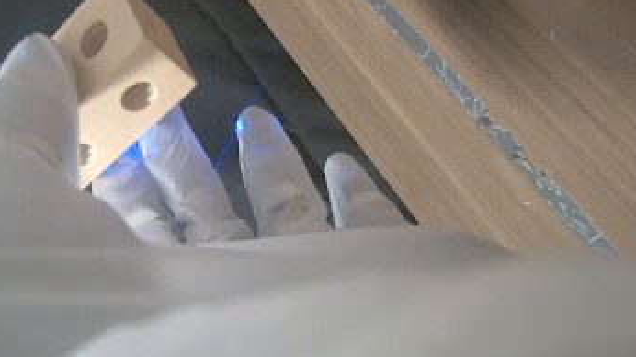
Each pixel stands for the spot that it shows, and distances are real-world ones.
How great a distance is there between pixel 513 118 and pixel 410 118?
0.110 metres

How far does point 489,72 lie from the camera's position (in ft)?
0.735

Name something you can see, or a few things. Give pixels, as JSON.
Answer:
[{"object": "block", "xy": [118, 59]}]

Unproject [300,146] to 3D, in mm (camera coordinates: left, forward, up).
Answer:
(27, 532, 36)

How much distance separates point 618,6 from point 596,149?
0.202 ft

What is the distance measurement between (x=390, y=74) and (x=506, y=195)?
0.342 feet

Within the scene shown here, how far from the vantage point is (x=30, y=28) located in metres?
0.613

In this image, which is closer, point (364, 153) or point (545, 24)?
point (545, 24)

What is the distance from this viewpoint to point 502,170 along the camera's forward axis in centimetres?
26.8

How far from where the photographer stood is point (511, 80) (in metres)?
0.214

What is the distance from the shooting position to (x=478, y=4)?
0.202 m

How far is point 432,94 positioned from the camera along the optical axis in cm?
28.4

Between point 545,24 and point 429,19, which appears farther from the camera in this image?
point 429,19

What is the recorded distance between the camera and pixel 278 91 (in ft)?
1.783

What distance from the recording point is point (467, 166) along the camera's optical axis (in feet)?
0.992

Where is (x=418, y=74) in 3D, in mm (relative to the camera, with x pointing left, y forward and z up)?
(-58, 285, 59)

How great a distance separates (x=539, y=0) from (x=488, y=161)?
0.116 metres

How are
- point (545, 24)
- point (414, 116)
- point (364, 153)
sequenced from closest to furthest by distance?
point (545, 24) < point (414, 116) < point (364, 153)
